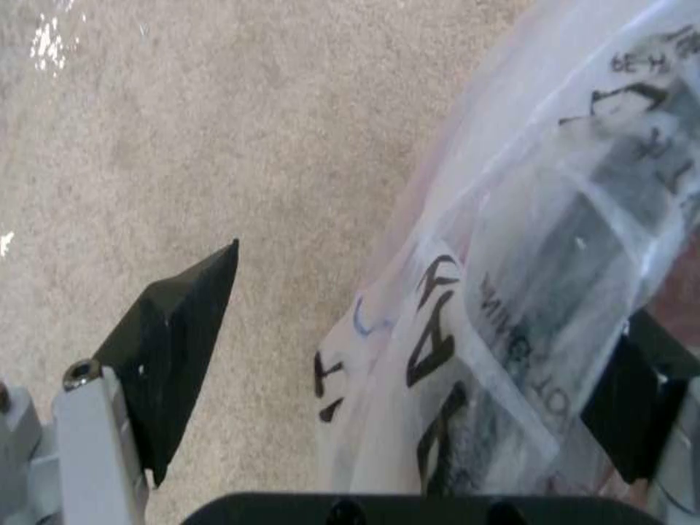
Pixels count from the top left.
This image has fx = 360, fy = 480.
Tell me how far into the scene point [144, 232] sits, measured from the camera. 35.4 cm
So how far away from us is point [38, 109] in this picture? 36.6 cm
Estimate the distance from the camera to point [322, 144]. 33.2 cm
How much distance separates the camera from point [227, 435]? 34.8 cm
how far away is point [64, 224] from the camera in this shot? 36.4 cm
